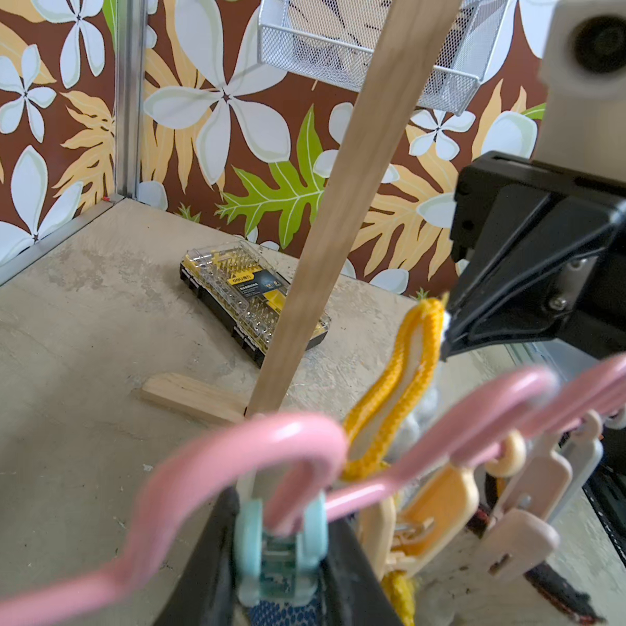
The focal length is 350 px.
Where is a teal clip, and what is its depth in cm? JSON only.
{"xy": [278, 564], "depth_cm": 7.1}
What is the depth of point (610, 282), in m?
0.158
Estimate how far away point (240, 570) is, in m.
0.070
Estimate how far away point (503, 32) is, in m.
0.479
